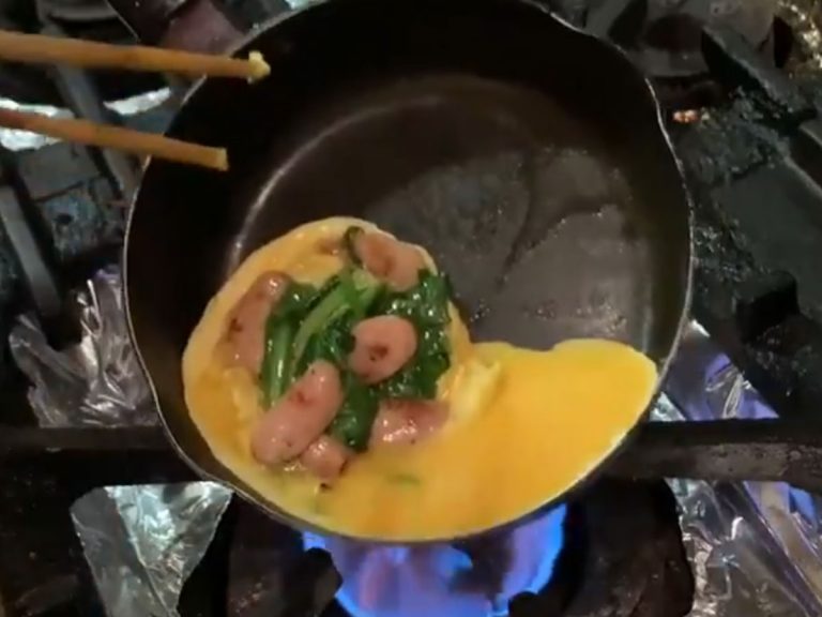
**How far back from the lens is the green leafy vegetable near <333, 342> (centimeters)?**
About 70.8 cm

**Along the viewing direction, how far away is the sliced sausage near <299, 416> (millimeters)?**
About 690 mm

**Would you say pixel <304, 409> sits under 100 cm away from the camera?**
Yes

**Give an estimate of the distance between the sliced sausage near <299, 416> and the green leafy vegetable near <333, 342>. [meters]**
About 0.033 m

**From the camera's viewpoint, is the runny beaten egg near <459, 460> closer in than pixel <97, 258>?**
Yes

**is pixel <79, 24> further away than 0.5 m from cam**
Yes

